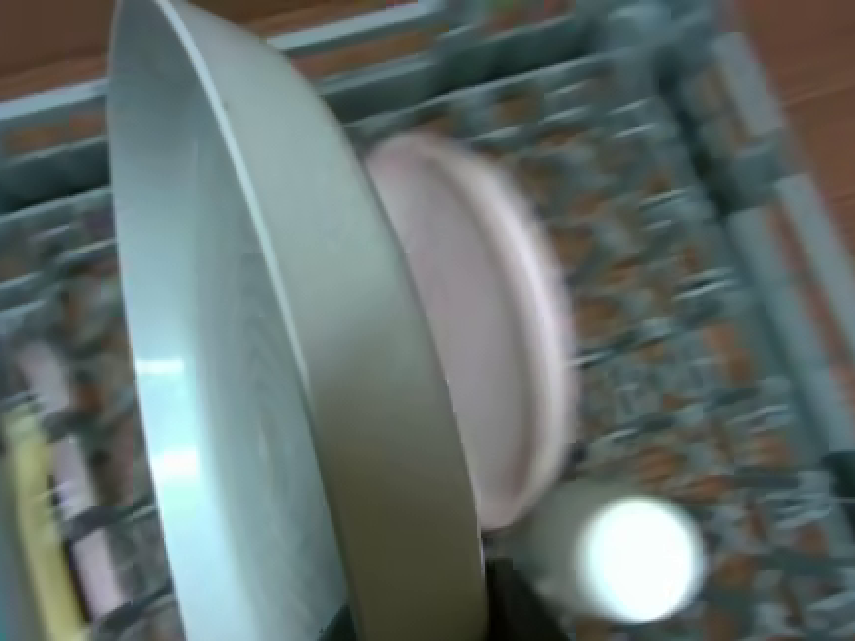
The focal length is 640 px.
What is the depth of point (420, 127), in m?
0.438
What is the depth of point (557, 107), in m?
0.448
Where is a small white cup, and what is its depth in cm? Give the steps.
Position in the image: (614, 545)
Edge pixels: (599, 618), (628, 487)
Apparent span = sqrt((628 - 599)**2 + (618 - 487)**2) = 134 px
True span ~ 6.2 cm
Distance = focal length * true span / apparent span = 640 * 6.2 / 134 = 29.6 cm
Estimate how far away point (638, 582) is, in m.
0.295
